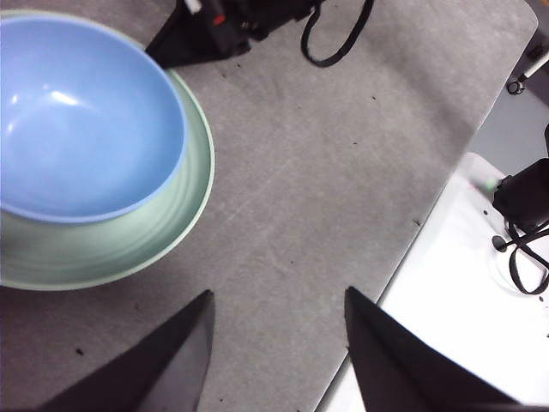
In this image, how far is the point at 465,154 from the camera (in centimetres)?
48.7

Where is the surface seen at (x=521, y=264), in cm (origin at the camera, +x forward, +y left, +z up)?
(43.9, -26.9, -6.5)

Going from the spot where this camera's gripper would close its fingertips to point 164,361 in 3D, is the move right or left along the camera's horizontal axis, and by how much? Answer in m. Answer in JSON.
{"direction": "left", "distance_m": 0.025}

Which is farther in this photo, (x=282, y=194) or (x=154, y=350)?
(x=282, y=194)

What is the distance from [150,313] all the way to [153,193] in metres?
0.087

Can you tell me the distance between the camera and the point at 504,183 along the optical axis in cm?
47.5

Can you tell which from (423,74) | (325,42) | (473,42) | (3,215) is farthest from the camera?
(473,42)

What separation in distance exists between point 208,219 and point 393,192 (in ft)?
0.669

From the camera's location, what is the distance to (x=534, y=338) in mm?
401

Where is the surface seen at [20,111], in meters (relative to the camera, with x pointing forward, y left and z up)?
(0.273, 0.182, 0.067)

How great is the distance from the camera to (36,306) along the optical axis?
258 mm

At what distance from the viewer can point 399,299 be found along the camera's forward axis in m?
0.362

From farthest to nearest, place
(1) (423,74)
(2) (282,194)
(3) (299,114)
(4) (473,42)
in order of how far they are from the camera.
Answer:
1. (4) (473,42)
2. (1) (423,74)
3. (3) (299,114)
4. (2) (282,194)

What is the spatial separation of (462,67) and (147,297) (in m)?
0.536

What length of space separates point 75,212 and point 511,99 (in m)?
2.141

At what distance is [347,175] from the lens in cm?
40.5

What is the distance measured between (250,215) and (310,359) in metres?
0.128

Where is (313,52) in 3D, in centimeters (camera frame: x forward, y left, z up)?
(46.5, -3.9, 18.3)

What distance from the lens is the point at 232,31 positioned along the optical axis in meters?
0.300

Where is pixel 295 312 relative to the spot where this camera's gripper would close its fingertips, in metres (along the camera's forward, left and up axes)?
(0.198, -0.011, -0.058)

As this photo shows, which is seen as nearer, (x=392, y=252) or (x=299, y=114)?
(x=392, y=252)

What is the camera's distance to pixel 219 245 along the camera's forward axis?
32.2 cm

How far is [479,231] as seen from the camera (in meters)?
0.438

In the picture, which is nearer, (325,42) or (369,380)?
(369,380)

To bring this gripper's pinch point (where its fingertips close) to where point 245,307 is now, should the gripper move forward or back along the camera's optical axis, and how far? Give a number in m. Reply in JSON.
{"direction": "forward", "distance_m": 0.185}

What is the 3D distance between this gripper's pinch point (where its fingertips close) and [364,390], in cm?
3.5

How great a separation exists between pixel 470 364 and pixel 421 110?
300mm
